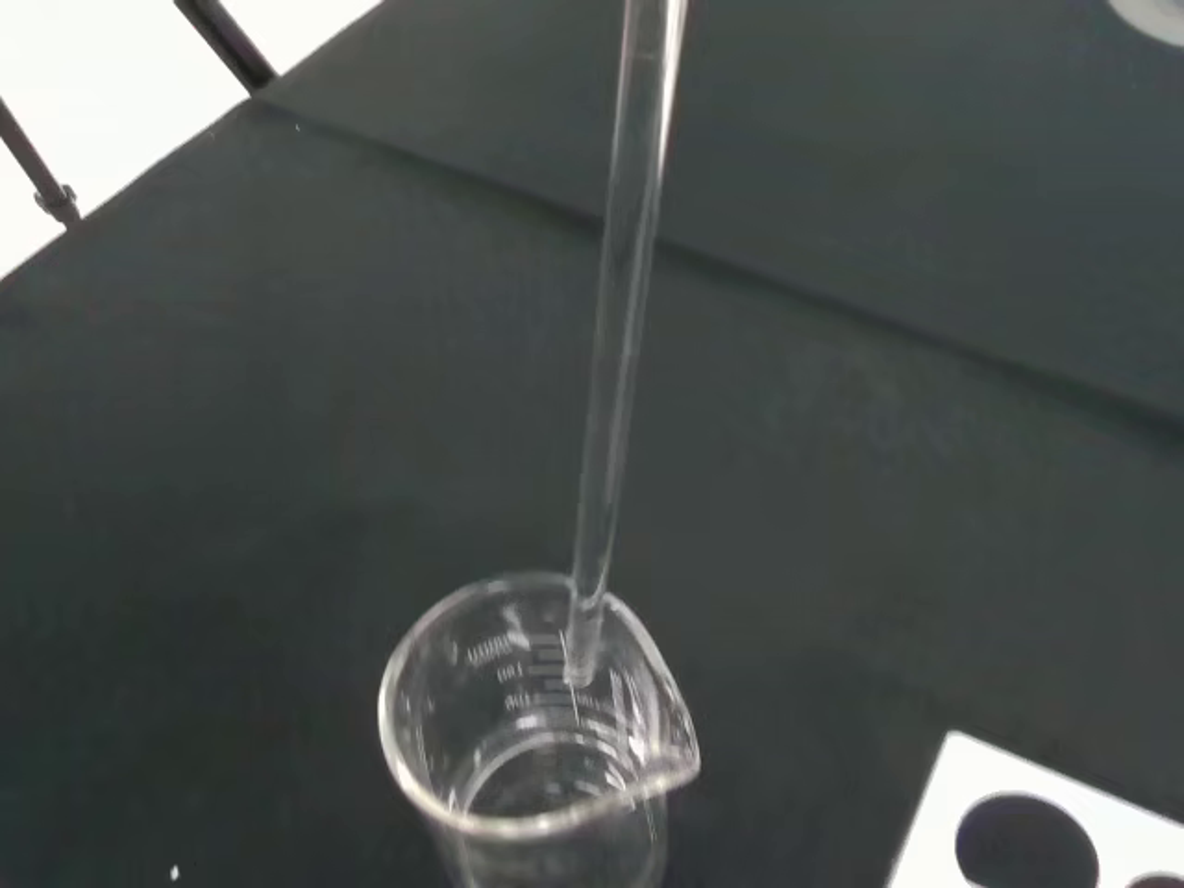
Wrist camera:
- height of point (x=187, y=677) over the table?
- It's 0.0 centimeters up.
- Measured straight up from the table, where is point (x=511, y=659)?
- Its height is 6.5 centimeters.
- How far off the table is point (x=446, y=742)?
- Its height is 5.8 centimeters.
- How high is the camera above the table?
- The camera is at 33.7 centimeters.
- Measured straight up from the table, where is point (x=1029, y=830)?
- It's 8.3 centimeters up.
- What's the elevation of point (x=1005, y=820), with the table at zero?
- It's 8.3 centimeters up.
